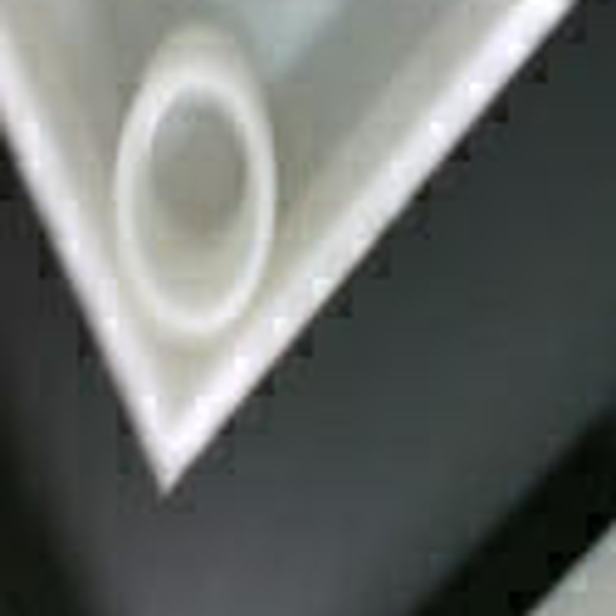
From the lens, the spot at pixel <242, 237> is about 16.9 cm away.
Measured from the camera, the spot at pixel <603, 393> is 20.1 cm away.
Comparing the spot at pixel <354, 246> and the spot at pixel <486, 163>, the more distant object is the spot at pixel <486, 163>.
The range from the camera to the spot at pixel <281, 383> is 19.4 cm.
